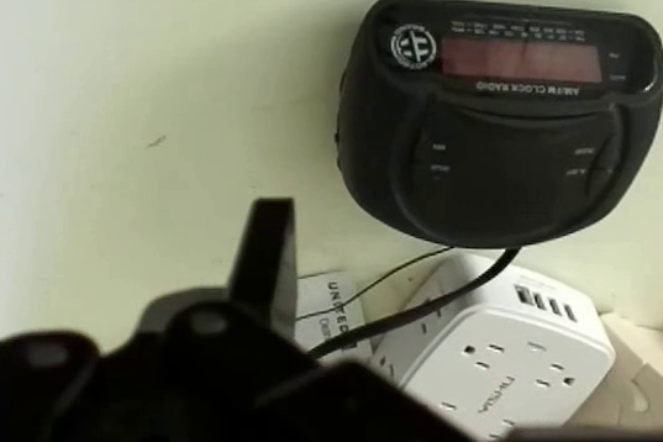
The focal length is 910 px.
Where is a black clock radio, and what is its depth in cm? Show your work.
Pixel: (500, 96)
Endpoints: (339, 113), (653, 139)
Size in pixels = sqrt((653 - 339)^2 + (139 - 113)^2) = 315 px
Physical size: about 13.2 cm
Distance = focal length * physical size / size in pixels = 910 * 13.2 / 315 = 38.1 cm
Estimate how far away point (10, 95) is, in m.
0.379
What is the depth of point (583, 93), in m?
0.366
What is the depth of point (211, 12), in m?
0.370
